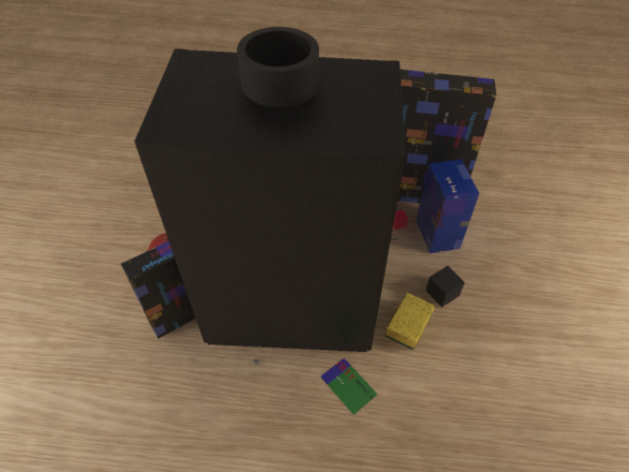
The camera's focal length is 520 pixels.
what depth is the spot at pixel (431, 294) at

98.4 centimetres

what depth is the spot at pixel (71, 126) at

130.0 centimetres

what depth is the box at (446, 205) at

94.1 centimetres

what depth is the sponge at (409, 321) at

92.0 centimetres

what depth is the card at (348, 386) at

87.5 centimetres

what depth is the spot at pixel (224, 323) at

86.6 centimetres

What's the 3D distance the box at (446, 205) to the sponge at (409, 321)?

22.0 centimetres

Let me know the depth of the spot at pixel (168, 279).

84.3 centimetres

